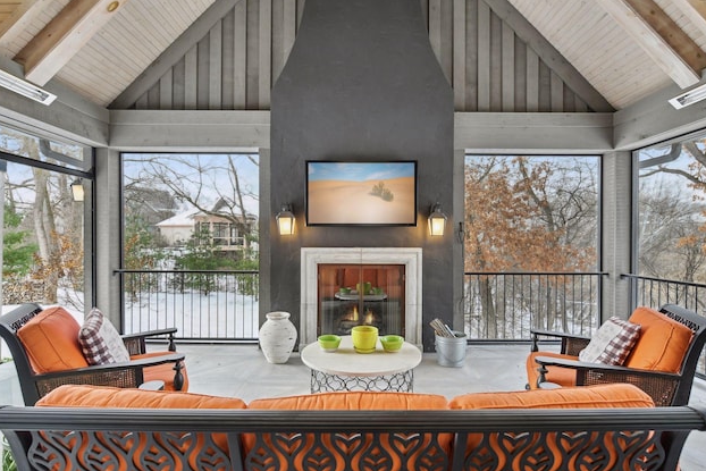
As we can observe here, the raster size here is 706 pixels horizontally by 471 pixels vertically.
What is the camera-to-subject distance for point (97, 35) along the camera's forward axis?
3.67 metres

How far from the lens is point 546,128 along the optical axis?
4.54 meters

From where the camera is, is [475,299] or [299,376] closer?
[299,376]

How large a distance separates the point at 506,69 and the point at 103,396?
5046 millimetres

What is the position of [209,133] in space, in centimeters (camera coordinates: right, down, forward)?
(-177, -126, 451)

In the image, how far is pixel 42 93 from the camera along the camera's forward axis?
128 inches

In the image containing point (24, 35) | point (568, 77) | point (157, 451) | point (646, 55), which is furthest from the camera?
point (568, 77)

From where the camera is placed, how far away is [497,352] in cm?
439

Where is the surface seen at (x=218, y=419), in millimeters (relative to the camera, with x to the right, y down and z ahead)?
(-372, 509, 1011)

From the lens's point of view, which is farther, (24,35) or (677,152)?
(677,152)

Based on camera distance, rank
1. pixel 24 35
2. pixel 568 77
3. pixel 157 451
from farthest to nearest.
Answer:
pixel 568 77
pixel 24 35
pixel 157 451

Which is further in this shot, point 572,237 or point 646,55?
point 572,237

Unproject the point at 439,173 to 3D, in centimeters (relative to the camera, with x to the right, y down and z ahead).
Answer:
(103, -74, 432)

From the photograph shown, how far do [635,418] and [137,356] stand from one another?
2923 mm

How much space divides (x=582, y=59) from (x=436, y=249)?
9.09 feet

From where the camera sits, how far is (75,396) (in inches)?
45.8

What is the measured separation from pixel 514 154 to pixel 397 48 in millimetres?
1994

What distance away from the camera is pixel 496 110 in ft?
15.1

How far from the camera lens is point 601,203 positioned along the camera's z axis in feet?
15.4

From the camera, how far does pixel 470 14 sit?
452 centimetres

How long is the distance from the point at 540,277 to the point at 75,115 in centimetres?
586

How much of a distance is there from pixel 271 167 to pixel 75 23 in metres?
2.10

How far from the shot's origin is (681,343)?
2.05 meters
